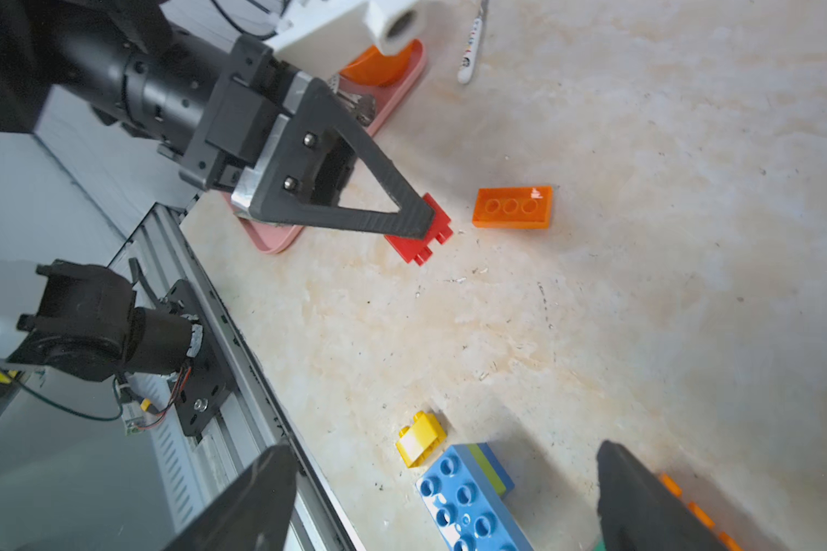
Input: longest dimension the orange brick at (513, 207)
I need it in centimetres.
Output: 6.5cm
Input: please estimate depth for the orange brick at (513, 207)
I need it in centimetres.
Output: 30.3cm
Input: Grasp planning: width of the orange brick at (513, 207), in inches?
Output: 1.3in
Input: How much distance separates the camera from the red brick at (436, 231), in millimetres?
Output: 188mm
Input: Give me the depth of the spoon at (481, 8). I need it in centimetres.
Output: 41.9cm
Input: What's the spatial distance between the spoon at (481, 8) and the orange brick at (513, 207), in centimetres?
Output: 25.1cm
